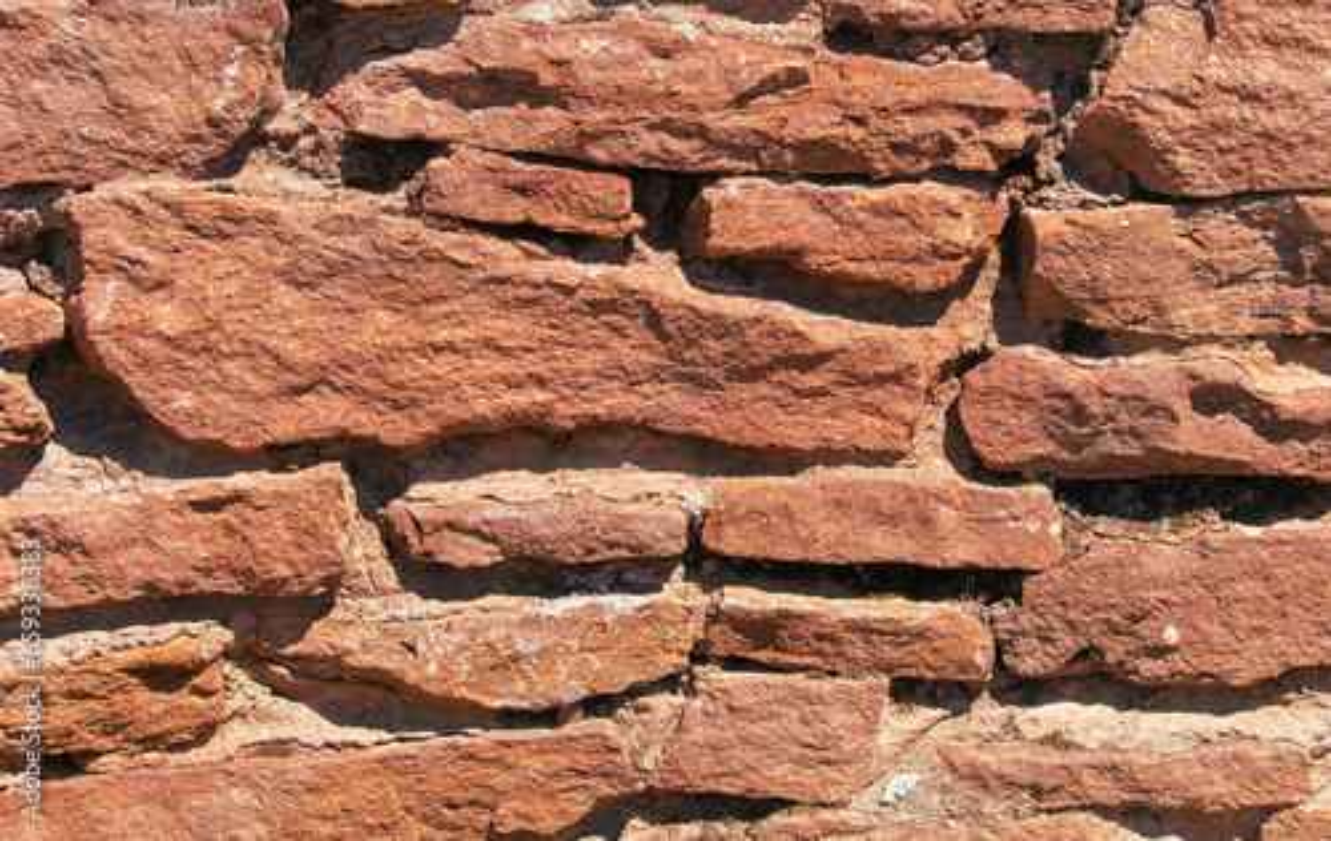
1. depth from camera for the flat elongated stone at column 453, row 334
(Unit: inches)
33.8
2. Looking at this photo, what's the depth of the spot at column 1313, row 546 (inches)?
37.6
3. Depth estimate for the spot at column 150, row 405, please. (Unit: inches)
32.5
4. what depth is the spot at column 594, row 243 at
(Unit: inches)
35.2
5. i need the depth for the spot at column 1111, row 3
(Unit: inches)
35.8
